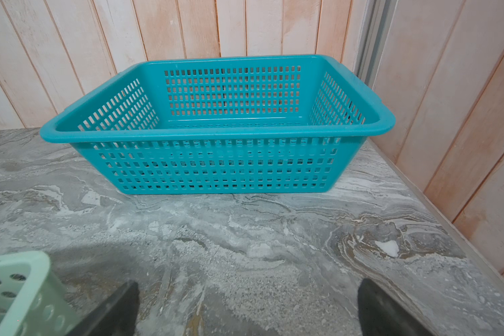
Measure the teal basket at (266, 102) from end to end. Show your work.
Physical span ~ 34.0 cm
Opposite edges: (40, 130), (394, 121)
Apparent span = sqrt((394 - 40)**2 + (130 - 121)**2) = 354 px
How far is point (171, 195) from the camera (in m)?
0.296
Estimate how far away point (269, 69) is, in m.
0.406
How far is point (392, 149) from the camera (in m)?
0.409
